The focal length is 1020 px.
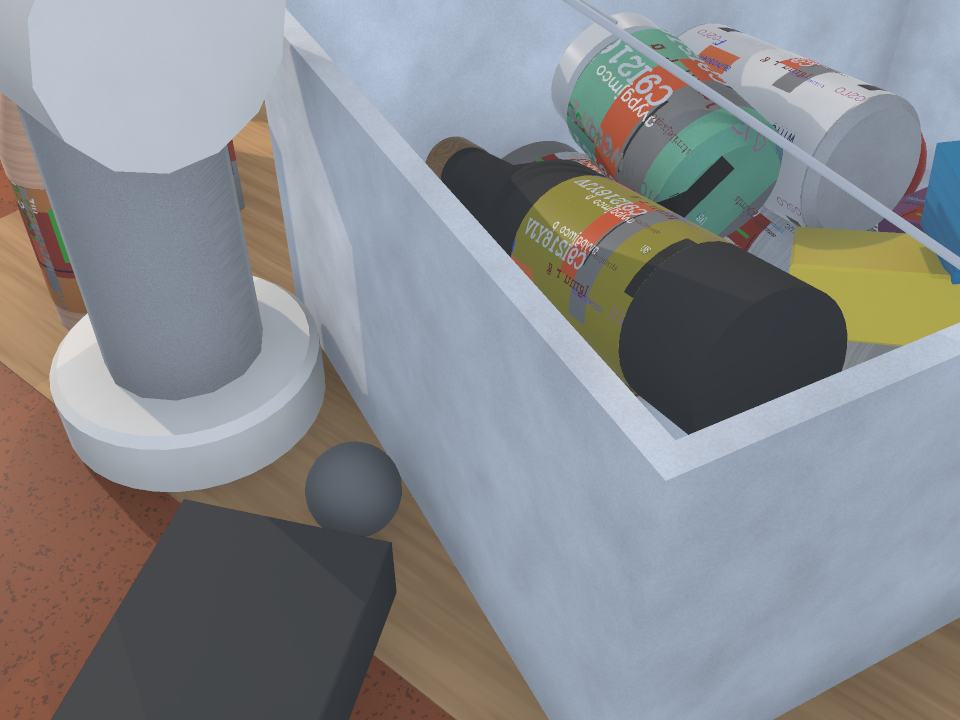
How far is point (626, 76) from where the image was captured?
1.349ft

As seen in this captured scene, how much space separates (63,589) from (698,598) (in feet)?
0.87

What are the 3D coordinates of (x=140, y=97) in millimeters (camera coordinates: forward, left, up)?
(333, 110, 85)

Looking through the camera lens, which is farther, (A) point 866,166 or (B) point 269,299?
(B) point 269,299

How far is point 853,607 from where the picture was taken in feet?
1.11

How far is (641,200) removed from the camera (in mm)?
370

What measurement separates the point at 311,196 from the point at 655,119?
0.15 metres

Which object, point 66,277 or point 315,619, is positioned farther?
point 66,277

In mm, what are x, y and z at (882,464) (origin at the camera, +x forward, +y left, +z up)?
(280, -110, -29)

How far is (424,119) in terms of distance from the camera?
1.625ft

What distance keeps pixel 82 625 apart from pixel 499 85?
30.8cm

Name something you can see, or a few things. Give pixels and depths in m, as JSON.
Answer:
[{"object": "bottle", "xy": [651, 286], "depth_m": 0.326}]

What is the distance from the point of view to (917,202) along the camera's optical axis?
52.2 centimetres

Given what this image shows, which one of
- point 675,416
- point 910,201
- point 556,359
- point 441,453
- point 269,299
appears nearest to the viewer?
point 556,359

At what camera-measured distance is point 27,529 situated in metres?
0.43

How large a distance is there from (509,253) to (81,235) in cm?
16.3

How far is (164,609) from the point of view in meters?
0.36

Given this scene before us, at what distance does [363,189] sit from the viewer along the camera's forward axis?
1.206ft
